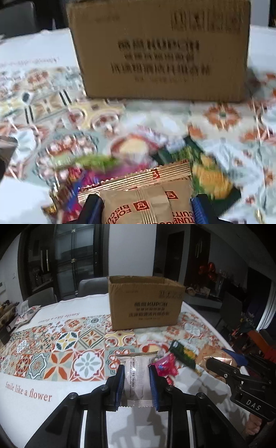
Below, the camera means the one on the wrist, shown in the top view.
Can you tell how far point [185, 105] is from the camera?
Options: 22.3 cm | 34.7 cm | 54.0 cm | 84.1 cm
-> 34.7 cm
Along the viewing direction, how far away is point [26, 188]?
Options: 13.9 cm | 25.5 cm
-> 25.5 cm
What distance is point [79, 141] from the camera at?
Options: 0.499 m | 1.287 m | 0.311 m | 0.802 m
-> 0.311 m
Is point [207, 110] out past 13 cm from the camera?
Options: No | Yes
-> Yes
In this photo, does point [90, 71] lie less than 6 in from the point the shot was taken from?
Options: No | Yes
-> No
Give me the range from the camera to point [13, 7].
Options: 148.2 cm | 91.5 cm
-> 91.5 cm
